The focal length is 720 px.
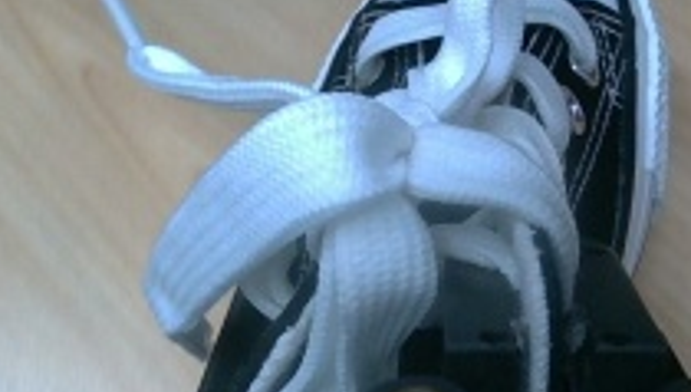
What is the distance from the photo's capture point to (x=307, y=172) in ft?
0.265

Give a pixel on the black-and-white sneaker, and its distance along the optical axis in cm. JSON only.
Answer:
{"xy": [498, 146], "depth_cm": 8.5}

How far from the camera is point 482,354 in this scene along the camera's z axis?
0.253ft

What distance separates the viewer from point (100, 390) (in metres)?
0.186

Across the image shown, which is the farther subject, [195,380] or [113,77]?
[113,77]

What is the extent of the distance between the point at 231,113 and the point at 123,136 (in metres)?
0.033

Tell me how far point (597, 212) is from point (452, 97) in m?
0.048

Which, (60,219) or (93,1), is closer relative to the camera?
(60,219)

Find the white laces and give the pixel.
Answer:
(366, 196)

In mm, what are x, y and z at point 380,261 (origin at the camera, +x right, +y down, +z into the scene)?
(4, 8, 83)

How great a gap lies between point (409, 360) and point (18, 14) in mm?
222

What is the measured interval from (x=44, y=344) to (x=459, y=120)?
0.478 feet

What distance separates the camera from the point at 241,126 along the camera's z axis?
22.3 cm

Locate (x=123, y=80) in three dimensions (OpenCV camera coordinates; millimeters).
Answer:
(-68, -35, 239)

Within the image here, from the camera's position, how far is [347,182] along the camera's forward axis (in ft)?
0.263

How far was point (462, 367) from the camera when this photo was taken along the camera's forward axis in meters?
0.077

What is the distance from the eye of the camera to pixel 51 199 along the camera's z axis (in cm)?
21.9

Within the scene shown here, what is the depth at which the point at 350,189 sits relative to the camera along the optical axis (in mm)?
80

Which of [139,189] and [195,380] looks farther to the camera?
[139,189]
